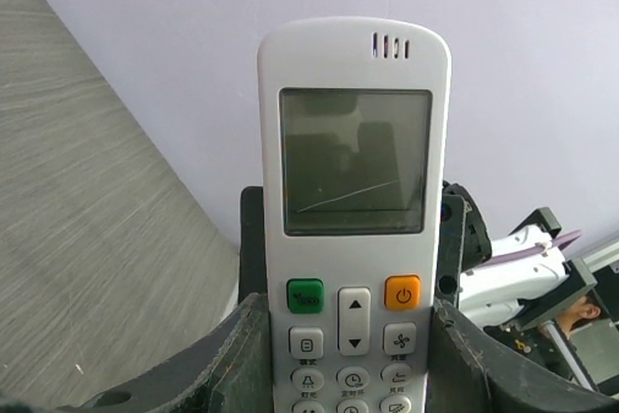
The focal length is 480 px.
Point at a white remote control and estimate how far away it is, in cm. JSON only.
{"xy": [354, 88], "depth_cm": 10.4}
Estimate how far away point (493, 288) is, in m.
0.422
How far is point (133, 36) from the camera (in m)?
0.598
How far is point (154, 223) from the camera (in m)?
0.533
